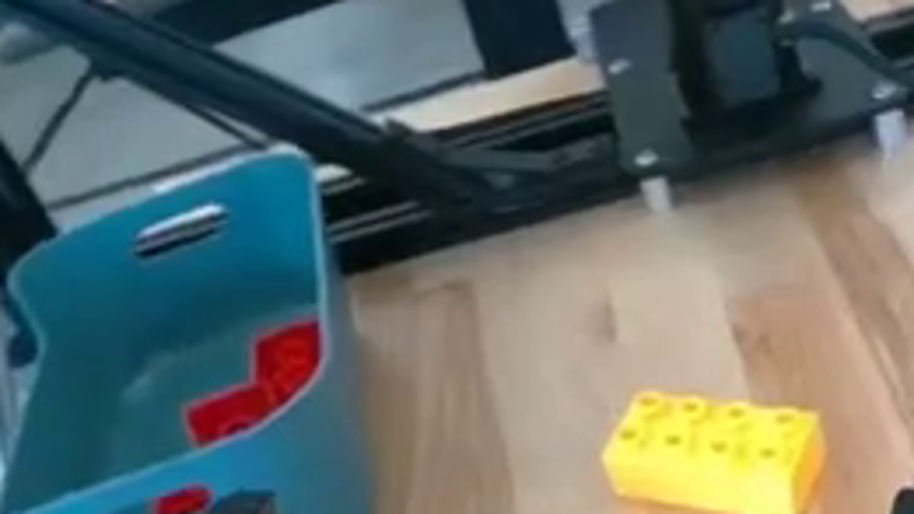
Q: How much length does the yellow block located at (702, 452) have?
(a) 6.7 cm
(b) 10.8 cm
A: a
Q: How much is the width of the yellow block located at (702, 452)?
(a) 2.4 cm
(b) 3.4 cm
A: b
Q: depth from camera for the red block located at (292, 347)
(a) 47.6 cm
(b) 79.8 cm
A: a
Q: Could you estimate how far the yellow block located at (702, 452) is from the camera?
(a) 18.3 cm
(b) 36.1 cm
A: b
